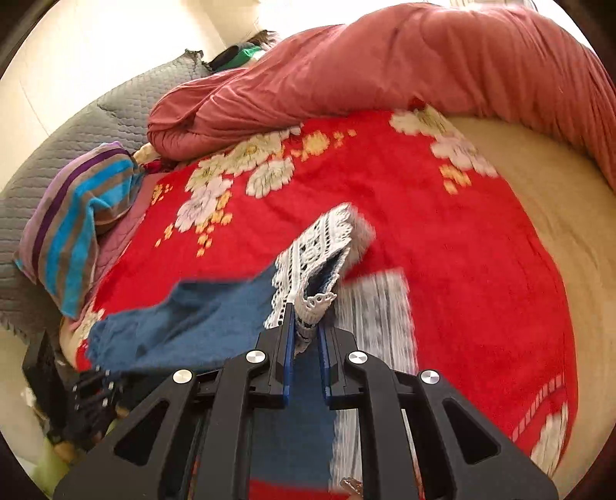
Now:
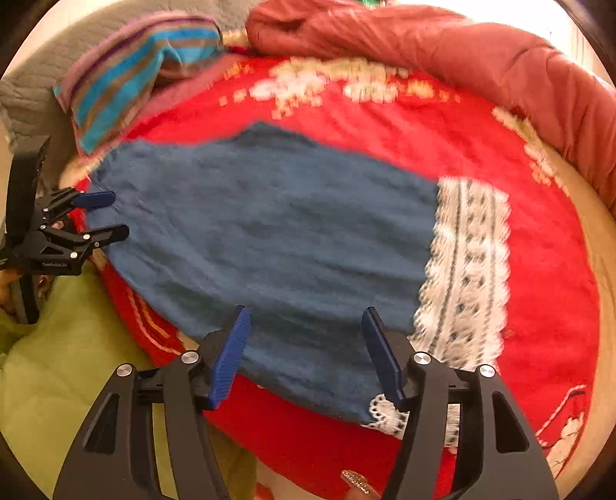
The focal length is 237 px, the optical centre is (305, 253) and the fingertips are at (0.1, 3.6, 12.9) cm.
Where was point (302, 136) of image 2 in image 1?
[220, 281]
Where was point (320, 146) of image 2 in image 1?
[236, 285]
